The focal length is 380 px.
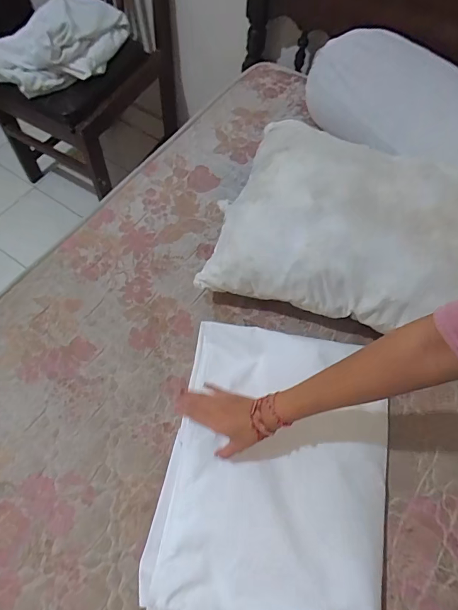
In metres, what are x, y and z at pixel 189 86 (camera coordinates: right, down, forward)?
(-0.133, -0.707, 1.306)

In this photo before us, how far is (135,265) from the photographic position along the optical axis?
79.3 centimetres

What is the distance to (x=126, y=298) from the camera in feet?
2.462

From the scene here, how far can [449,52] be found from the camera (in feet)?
2.973

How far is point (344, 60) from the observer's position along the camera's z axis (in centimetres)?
89.0

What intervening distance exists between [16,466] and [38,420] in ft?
0.260

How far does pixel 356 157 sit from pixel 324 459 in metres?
0.512

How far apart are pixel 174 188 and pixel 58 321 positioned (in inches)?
16.04

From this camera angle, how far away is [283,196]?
0.653 m

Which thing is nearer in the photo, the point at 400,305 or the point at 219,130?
the point at 400,305

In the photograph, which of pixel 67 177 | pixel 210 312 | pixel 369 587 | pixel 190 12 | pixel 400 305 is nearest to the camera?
pixel 369 587

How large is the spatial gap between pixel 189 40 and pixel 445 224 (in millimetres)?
952

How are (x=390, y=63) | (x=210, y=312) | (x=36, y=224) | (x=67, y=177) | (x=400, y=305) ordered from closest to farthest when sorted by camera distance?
(x=400, y=305) → (x=210, y=312) → (x=390, y=63) → (x=36, y=224) → (x=67, y=177)

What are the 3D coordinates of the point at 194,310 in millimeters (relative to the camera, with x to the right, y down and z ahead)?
(-70, 14, 747)

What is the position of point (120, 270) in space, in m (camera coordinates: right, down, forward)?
(-0.228, -0.069, 0.786)

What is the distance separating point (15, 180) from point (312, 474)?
65.01 inches

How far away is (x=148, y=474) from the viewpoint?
0.592 metres

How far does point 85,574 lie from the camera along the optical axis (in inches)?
20.22

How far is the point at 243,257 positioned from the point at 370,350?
299 millimetres

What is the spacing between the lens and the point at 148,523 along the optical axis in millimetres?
553

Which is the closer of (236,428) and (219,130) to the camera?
(236,428)

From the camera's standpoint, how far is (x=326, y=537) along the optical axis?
533 millimetres

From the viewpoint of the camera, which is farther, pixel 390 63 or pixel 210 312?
pixel 390 63
